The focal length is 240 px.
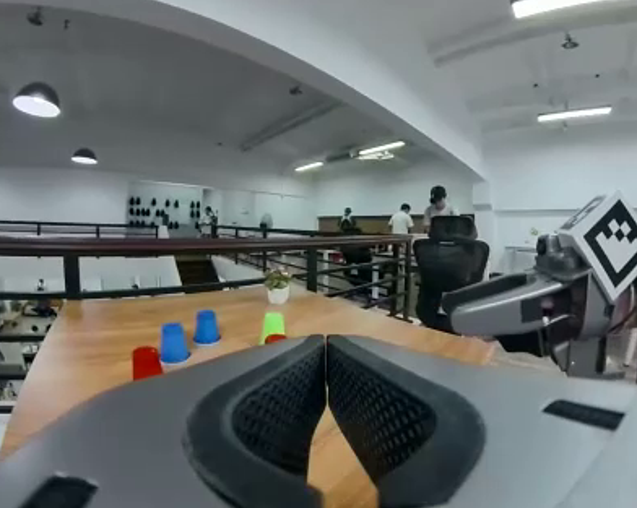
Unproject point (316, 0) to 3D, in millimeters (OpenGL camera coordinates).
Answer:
(-34, 1886, -1270)

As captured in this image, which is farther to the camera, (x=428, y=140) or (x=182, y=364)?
(x=428, y=140)

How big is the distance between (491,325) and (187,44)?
3903 mm

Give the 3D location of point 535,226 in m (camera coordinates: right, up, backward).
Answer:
(4.275, 0.410, -3.874)

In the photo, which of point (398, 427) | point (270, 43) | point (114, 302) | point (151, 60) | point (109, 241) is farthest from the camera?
point (151, 60)

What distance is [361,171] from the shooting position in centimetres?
573.1

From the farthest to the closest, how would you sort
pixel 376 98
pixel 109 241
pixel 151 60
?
pixel 151 60 → pixel 376 98 → pixel 109 241

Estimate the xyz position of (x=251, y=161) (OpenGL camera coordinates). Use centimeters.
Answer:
(-163.2, 218.4, -548.6)

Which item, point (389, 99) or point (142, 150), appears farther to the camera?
point (142, 150)

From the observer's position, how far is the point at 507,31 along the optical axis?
164.6 cm

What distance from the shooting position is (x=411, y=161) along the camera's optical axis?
16.805ft

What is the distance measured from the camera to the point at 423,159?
4984mm

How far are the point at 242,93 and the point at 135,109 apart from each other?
7.652 feet

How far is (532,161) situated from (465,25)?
3271 mm

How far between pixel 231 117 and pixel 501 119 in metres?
5.402

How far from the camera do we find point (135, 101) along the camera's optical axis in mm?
3397

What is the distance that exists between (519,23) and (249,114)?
14.959 feet

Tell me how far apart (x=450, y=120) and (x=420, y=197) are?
2.260 meters

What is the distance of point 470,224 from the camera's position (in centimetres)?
145.5

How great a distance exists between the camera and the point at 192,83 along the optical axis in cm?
314.6

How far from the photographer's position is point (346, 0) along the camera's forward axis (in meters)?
1.459

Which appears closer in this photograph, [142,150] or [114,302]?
[114,302]

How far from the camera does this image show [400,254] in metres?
2.492
